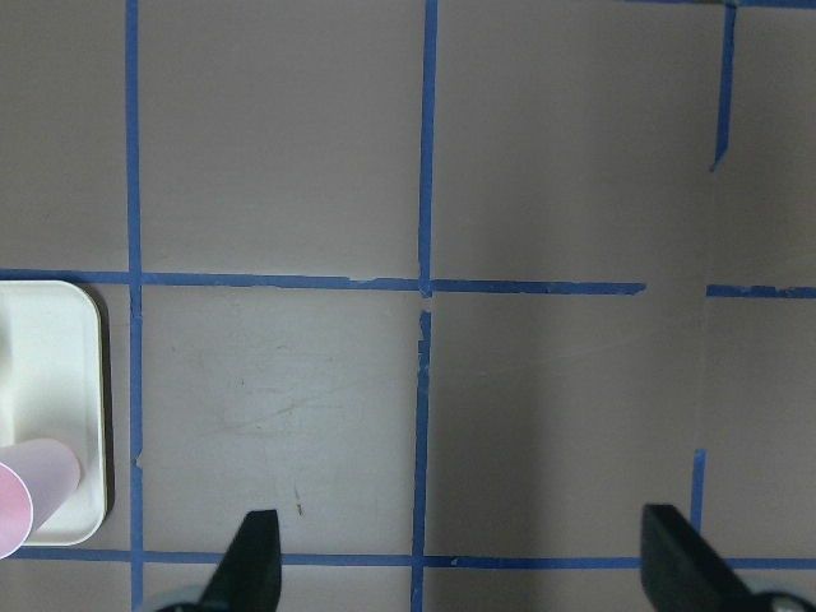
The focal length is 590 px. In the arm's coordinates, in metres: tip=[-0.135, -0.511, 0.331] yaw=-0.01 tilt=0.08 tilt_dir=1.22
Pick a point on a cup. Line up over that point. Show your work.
Cup: pixel (38, 468)
Spot straight below the gripper: (418, 362)
Error right in the picture ≈ -0.286 m
Error up in the picture ≈ -0.068 m
Picture right, in the arm's axes = (cos(yaw), sin(yaw)) = (cos(-0.01), sin(-0.01)) = (1.000, -0.010)
Picture up, in the arm's axes = (-sin(yaw), cos(yaw)) = (0.010, 1.000)
Move = error right × picture right + error up × picture up = -0.286 × (1.000, -0.010) + (-0.068) × (0.010, 1.000) = (-0.287, -0.065) m
Target = tip + move = (-0.135, -0.511) + (-0.287, -0.065) = (-0.422, -0.576) m
Length of the move = √((-0.287)² + (-0.065)²) = 0.294 m
Lined up to begin with (within 0.02 m)? 0.294 ≥ 0.02, so no
